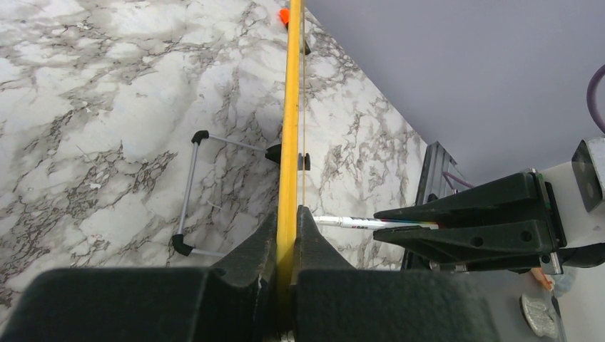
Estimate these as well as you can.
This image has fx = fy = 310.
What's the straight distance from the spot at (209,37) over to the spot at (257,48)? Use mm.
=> approx. 92mm
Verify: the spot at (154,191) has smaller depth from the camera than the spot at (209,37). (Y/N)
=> Y
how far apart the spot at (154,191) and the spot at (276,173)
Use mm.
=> approx. 168mm
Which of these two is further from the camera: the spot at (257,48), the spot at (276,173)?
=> the spot at (257,48)
